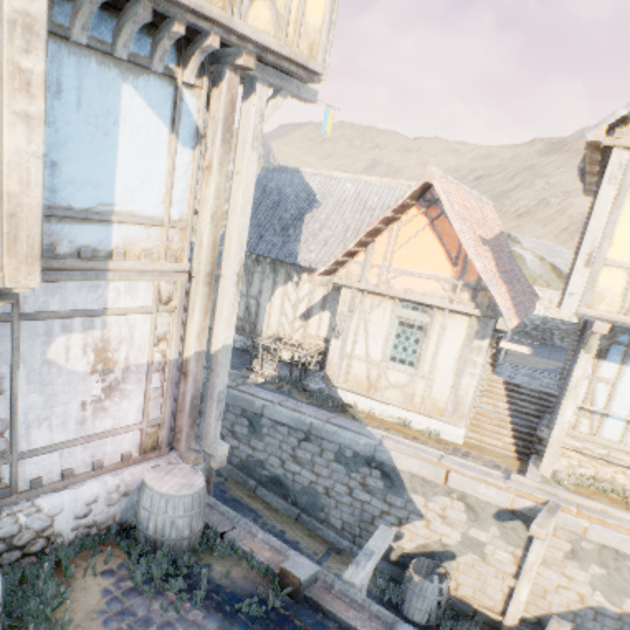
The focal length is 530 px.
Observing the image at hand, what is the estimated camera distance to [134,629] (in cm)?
582

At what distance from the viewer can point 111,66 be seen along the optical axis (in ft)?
20.3

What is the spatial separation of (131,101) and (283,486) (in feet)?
34.7

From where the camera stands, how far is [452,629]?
1149 cm

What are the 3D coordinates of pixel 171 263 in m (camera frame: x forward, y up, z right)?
(7.44, 0.69, -2.05)

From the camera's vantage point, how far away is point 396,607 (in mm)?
11796

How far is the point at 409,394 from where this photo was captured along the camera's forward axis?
1438 centimetres

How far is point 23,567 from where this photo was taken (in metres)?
6.10

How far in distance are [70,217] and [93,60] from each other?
5.59ft

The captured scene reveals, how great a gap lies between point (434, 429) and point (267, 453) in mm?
4509

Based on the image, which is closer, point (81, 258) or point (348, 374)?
point (81, 258)

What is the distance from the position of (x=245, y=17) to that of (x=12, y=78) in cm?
344

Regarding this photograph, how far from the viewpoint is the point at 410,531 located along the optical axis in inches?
496

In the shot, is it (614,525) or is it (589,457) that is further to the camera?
(589,457)

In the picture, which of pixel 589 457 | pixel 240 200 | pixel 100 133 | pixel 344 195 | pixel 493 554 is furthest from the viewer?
pixel 344 195

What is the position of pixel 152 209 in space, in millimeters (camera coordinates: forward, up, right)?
(7053, 1369, -2171)

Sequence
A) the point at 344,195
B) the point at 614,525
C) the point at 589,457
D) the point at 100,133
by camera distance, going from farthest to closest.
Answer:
the point at 344,195 > the point at 589,457 > the point at 614,525 > the point at 100,133

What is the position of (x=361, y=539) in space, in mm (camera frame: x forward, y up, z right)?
(13180, -5819, 1166)

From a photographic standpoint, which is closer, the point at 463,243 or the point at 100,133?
the point at 100,133

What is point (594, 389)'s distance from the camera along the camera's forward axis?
12.7 m

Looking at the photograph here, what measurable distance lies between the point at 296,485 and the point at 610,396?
25.6 feet

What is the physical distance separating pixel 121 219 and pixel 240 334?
12780mm

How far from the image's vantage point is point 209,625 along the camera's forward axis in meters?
6.11
